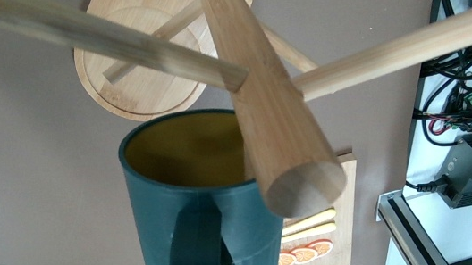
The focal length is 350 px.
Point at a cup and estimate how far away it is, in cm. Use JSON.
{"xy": [205, 222], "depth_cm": 12.6}
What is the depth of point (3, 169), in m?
0.433
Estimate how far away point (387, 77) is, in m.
0.427
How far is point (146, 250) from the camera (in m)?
0.158
